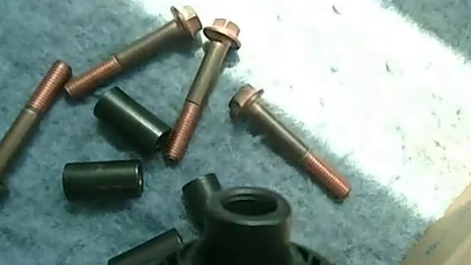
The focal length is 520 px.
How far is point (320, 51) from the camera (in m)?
0.282
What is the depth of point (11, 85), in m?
0.258
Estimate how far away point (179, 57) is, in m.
0.271
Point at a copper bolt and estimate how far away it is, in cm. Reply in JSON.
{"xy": [183, 24], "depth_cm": 25.8}
